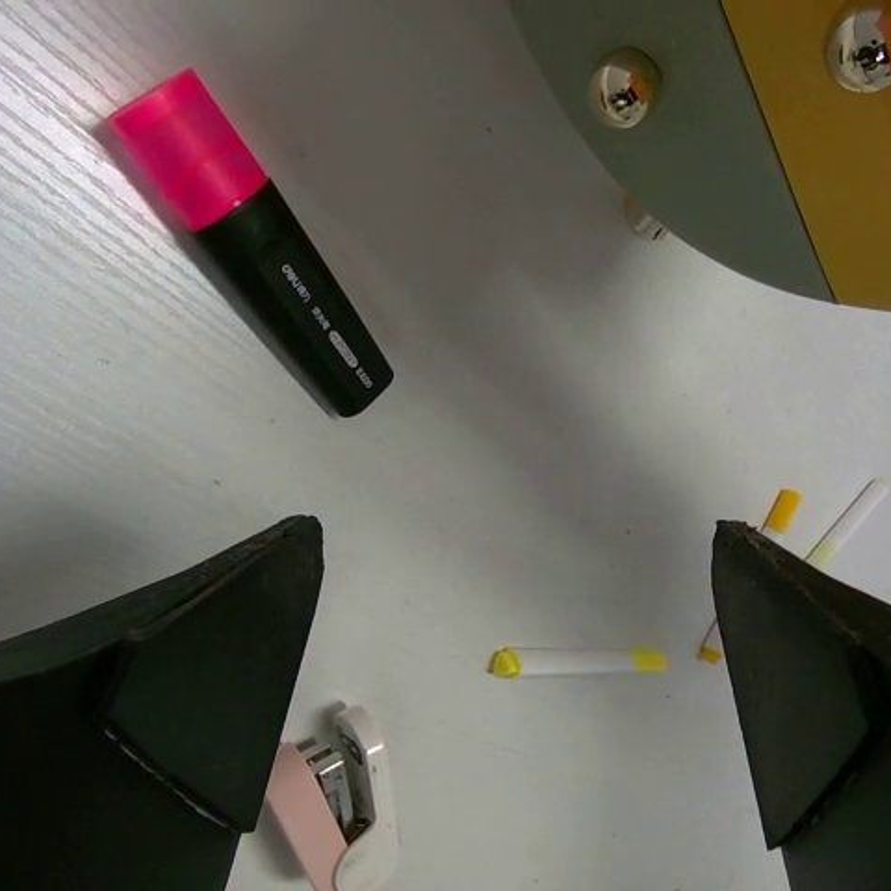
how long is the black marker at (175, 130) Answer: 10.2cm.
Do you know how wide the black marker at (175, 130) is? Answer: 2.5cm.
